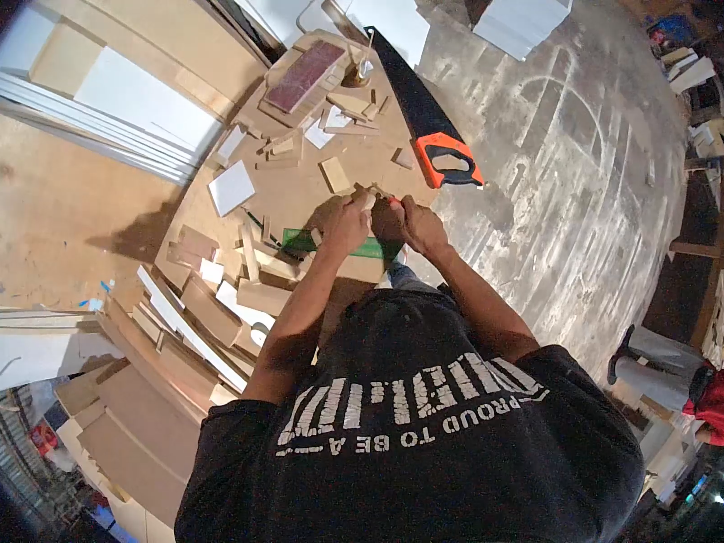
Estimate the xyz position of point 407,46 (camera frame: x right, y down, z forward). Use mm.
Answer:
(289, -1484, 1377)

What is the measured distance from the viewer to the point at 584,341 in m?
1.54

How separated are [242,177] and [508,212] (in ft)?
4.59

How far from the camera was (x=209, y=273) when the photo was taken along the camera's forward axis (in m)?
0.62

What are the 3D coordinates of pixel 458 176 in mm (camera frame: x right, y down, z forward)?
(219, -215, 577)

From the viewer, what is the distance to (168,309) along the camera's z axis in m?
0.61

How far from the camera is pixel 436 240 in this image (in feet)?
1.62

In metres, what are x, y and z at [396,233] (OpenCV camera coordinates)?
(0.067, -0.076, 0.547)

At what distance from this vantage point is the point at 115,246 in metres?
0.86

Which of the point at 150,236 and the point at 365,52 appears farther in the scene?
the point at 150,236

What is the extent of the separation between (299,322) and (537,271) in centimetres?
157.2

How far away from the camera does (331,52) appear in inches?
20.58

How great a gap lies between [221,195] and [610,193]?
2.41 metres

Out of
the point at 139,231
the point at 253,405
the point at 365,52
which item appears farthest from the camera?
the point at 139,231

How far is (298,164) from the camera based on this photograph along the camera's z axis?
0.58 metres

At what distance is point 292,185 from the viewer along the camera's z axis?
0.59 m

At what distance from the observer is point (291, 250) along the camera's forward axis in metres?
0.61

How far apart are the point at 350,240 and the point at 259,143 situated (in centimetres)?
33.6

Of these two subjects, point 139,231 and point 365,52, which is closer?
point 365,52

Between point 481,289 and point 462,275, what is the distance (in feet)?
0.14

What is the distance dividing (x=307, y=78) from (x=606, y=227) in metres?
2.08

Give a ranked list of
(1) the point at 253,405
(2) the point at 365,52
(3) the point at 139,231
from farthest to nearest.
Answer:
(3) the point at 139,231 → (2) the point at 365,52 → (1) the point at 253,405

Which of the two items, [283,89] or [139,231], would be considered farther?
[139,231]
